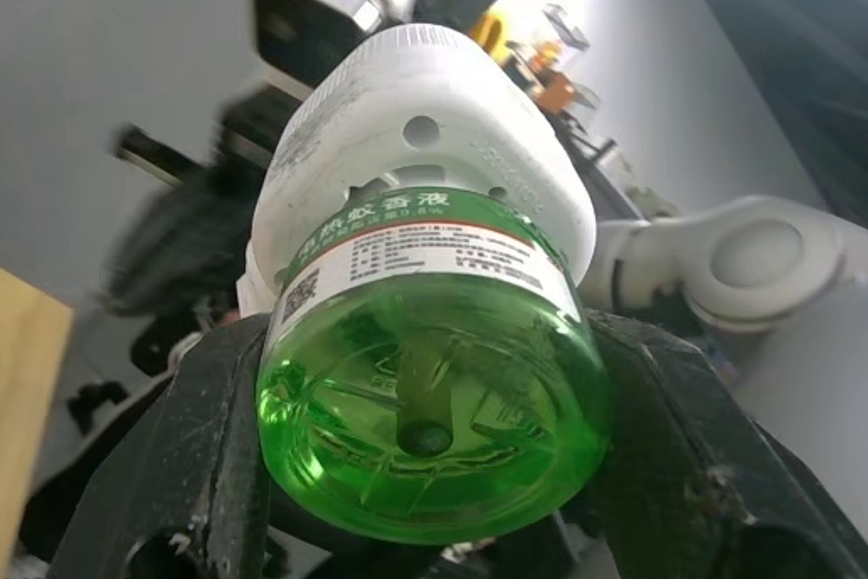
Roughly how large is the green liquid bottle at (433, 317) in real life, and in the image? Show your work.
Real size ≈ 4.7 cm
Opposite edges: (433, 189), (433, 542)
Size in pixels = 542 - 189 = 353 px
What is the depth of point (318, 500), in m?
0.084
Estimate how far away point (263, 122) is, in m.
0.231
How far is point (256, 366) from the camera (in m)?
0.081
